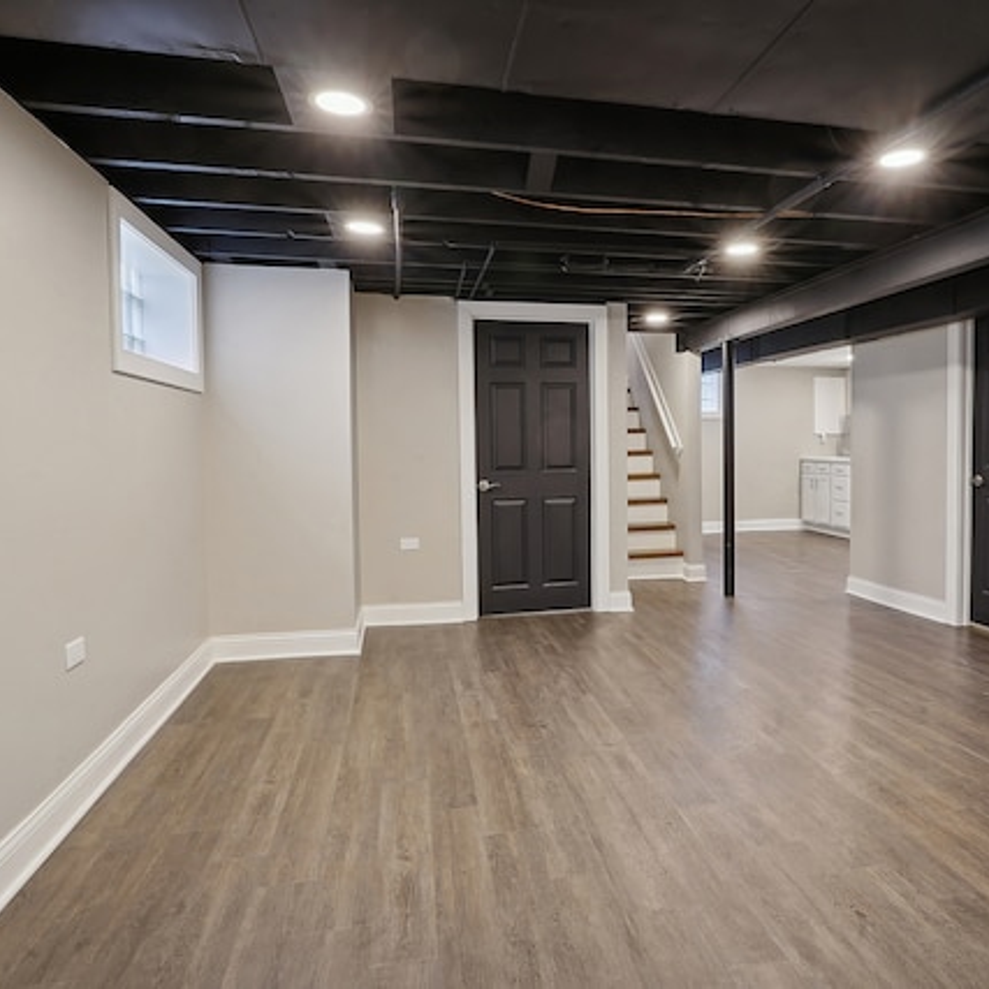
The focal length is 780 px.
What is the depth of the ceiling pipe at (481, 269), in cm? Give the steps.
Endpoints: (493, 245), (471, 300)
Physical span ≈ 35.5 cm
Span in pixels = √((493 - 471)² + (300 - 245)²) = 59 px
Depth = focal length × physical span / span in pixels = 780 × 35.5 / 59 = 469.3 cm
